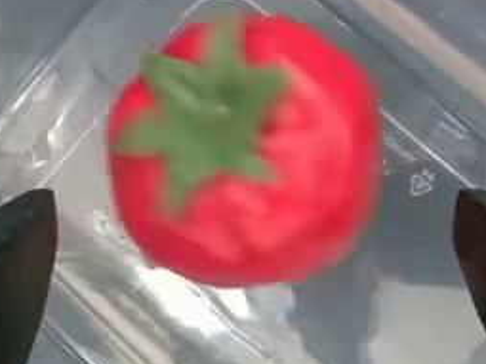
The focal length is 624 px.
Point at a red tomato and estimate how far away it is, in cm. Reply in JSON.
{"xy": [244, 151], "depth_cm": 13.0}
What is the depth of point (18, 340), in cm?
9.0
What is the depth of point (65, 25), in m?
0.21
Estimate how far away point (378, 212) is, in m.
0.19
